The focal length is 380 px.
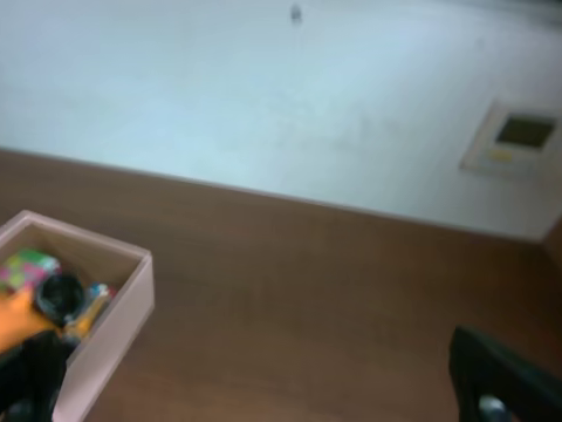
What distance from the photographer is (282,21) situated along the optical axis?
0.581 meters

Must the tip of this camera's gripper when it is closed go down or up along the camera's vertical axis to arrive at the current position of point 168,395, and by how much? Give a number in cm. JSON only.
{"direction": "down", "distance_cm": 17.9}

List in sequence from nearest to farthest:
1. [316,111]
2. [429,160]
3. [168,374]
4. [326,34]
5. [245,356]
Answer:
1. [168,374]
2. [245,356]
3. [326,34]
4. [316,111]
5. [429,160]

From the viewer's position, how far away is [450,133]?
0.682 metres

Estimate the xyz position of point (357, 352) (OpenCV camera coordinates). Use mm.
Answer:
(102, 190, 524)

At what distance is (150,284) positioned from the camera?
48.2 centimetres

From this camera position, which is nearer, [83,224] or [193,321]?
[193,321]

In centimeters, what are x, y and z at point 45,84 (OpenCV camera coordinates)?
(-43.2, -23.1, 65.4)

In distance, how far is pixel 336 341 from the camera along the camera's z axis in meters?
0.530

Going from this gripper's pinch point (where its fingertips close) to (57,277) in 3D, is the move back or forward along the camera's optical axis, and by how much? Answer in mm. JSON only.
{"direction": "forward", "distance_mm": 337}

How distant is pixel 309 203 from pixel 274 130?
0.165 meters

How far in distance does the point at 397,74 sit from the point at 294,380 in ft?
1.589

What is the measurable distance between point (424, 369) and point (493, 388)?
50.5 centimetres

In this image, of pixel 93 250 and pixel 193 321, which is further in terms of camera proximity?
pixel 193 321

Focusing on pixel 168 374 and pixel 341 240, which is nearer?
pixel 168 374

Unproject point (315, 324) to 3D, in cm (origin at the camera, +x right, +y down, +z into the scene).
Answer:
(4.8, 16.0, 54.6)

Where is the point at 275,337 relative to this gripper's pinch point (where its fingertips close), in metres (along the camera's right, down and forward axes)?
(0.001, 0.136, 0.423)

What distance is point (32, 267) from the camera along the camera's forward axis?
456 mm

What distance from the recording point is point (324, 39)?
0.595m

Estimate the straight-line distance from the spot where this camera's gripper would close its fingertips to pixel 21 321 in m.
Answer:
0.397

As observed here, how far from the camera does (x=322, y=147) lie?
71.0 centimetres

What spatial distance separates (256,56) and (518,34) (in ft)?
1.266

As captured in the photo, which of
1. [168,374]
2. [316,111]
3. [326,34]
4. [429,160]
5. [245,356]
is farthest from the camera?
[429,160]

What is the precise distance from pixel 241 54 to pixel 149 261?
367mm

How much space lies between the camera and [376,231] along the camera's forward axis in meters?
0.734

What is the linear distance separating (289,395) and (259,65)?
0.491 m

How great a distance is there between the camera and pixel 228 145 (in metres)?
0.717
